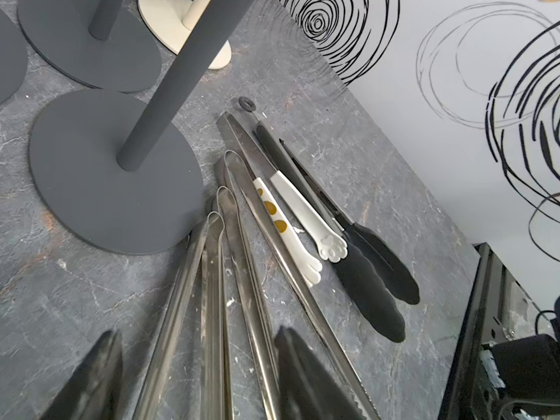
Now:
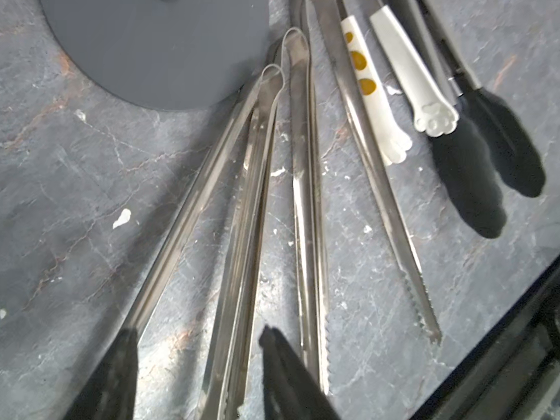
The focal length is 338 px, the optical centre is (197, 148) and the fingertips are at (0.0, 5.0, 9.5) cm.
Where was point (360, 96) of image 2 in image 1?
[277, 234]
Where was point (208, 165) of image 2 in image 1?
[175, 301]
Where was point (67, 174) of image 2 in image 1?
[49, 320]
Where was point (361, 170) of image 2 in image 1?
[292, 295]
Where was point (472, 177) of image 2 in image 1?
[371, 291]
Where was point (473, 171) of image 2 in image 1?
[370, 286]
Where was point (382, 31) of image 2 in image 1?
[280, 187]
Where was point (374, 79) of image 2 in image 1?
[285, 220]
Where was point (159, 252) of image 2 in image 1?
[139, 394]
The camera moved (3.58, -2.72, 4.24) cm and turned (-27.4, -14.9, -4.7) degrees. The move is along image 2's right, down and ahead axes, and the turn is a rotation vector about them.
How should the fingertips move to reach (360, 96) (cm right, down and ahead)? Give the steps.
Match in image 1: (277, 234)
Lens distortion: small, but non-square pixels can throw off triangulation
Estimated depth ≈ 23.6 cm
Right of the camera ≈ 11.4 cm
Down from the camera ≈ -3.4 cm
From the fingertips = (right, down, depth) - fingertips = (11.4, -3.4, 23.6) - (0.0, 5.0, 9.5) = (11.4, -8.4, 14.1) cm
Would closing now pinch that exact spot? no
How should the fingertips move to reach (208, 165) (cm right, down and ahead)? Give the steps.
Match in image 1: (175, 301)
Lens distortion: small
With the camera's turn undone = (175, 301) rotated by (27.4, 14.9, 4.7) degrees = (258, 132)
Disparity in x = 258 - 208 = 50 px
Pixels from centre = 258 - 197 = 61 px
Depth = (focal length · move right - pixels from centre · move ahead) / disparity = (338 · 3.58 - 61 · 4.24) / 50 = (1210.04 - 258.64) / 50 = 951.4 / 50 = 19.0 cm
Right of the camera = (x - centre x) · depth / focal length = (208 - 197) · 19.0 / 338 = 0.6 cm
Down from the camera = (y - centre y) · depth / focal length = (165 - 148) · 19.0 / 338 = 1.0 cm
From the fingertips = (right, down, depth) - fingertips = (0.6, 1.0, 19.0) - (0.0, 5.0, 9.5) = (0.6, -4.0, 9.5) cm
Would closing now pinch that exact spot? no
